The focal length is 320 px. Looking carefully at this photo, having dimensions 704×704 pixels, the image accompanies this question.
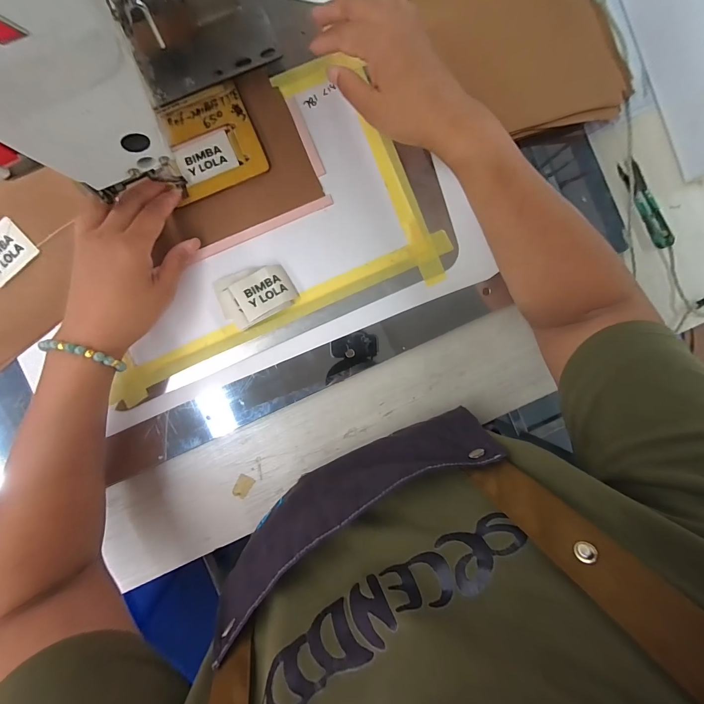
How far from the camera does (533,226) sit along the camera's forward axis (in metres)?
0.27

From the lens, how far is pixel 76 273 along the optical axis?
267 millimetres

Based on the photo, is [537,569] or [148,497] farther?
[148,497]

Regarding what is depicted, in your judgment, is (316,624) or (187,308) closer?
(316,624)

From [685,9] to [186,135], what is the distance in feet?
1.68

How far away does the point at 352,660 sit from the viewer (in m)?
0.18

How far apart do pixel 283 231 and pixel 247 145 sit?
0.294ft

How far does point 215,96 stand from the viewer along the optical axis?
313mm

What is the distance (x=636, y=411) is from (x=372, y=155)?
12.69 inches

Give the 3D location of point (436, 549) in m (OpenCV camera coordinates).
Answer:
(0.056, 0.131, 0.210)

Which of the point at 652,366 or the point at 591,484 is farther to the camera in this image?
the point at 652,366

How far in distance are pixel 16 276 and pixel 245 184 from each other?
0.799ft

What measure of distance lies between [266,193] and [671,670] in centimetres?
41.6

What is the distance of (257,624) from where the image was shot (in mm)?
217

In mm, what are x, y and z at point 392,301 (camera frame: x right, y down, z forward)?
(43, -53, 332)

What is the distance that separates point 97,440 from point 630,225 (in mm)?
589

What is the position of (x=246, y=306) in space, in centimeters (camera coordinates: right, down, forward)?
(-10.4, -4.5, 31.2)

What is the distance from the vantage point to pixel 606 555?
0.543 feet

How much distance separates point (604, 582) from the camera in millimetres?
160

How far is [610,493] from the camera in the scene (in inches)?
7.20

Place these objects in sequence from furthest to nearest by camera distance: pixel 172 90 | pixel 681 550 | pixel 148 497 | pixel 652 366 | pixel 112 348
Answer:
pixel 148 497
pixel 172 90
pixel 112 348
pixel 652 366
pixel 681 550

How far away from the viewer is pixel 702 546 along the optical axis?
148 mm

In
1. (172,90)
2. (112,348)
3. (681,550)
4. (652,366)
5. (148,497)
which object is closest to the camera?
(681,550)
